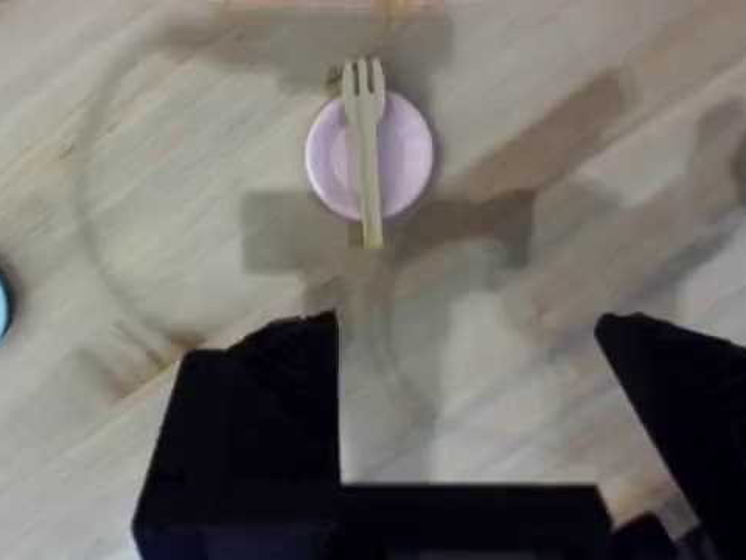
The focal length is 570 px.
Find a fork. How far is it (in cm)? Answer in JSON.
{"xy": [364, 150], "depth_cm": 34.1}
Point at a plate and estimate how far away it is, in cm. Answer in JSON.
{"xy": [400, 156], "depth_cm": 35.3}
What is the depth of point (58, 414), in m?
0.382
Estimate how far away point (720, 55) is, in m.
0.364
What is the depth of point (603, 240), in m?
0.388
